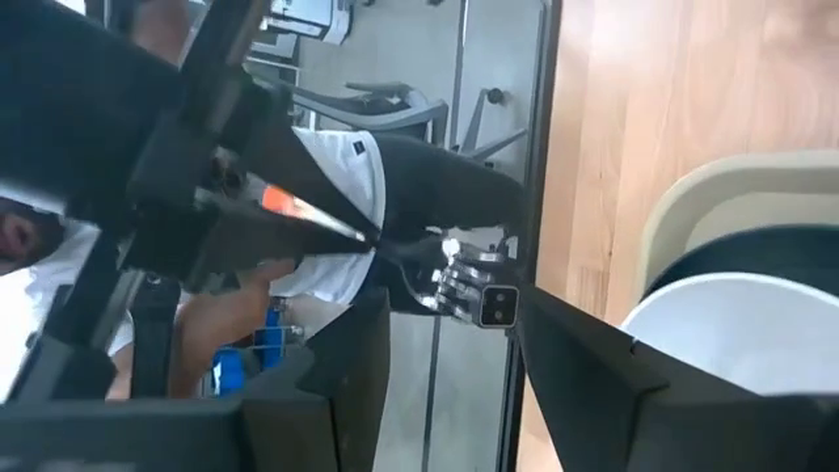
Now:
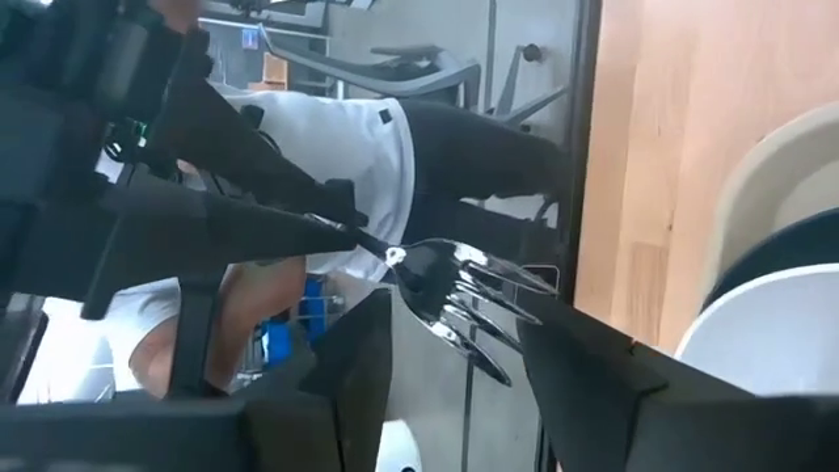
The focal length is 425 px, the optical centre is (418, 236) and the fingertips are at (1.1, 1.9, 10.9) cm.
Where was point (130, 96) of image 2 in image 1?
[226, 128]
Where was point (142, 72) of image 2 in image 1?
[239, 114]
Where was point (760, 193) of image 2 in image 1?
[675, 225]
